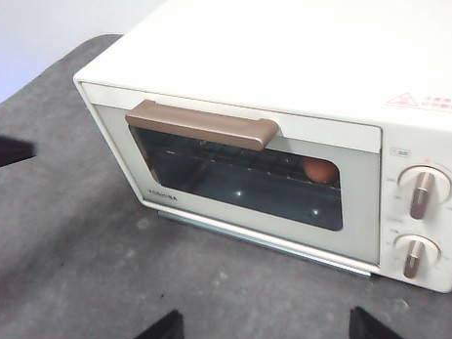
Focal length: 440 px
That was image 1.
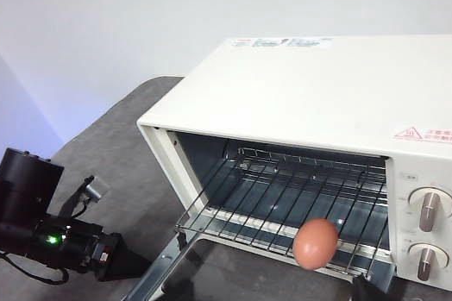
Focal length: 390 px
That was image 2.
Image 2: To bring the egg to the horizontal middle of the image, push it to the left.
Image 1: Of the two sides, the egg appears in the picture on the right.
